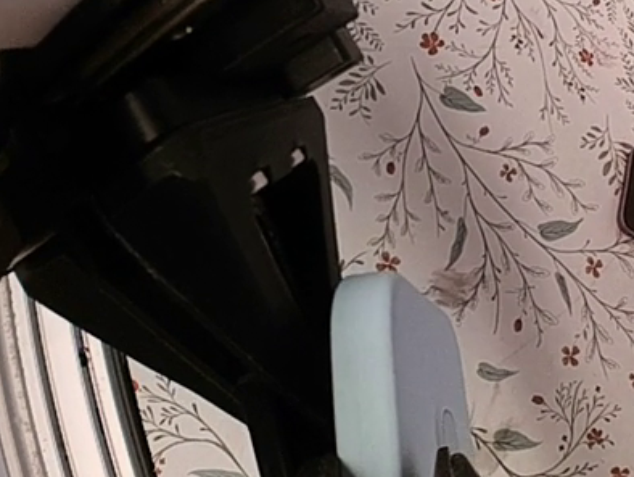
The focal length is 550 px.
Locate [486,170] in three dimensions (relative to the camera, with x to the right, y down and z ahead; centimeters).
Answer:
(11.2, -4.5, 34.8)

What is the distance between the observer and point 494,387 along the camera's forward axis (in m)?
0.315

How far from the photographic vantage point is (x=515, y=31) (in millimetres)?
375

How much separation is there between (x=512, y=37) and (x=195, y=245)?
36.1 cm

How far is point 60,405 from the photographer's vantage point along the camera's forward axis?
306 mm

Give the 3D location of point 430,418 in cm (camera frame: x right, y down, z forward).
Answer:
(2.2, 3.6, 10.3)

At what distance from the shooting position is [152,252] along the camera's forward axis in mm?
90

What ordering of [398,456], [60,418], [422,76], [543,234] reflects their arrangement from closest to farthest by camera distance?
[398,456] < [60,418] < [543,234] < [422,76]

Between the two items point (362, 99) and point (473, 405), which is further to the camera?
point (362, 99)

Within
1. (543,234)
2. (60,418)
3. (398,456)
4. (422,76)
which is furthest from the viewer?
(422,76)

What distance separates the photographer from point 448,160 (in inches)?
13.74

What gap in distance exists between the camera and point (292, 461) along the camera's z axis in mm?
104

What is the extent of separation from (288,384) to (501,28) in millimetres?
358

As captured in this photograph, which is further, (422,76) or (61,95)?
(422,76)

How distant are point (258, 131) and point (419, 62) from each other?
294 millimetres

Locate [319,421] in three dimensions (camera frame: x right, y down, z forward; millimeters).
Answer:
(0, 38, 109)

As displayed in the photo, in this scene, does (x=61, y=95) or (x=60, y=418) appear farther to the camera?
(x=60, y=418)

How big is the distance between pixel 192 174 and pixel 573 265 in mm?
314

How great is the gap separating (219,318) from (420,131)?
0.282m

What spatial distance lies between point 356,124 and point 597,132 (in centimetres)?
17.8

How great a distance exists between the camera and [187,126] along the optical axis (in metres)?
0.084

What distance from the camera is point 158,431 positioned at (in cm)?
30.6

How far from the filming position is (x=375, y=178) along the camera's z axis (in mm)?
345
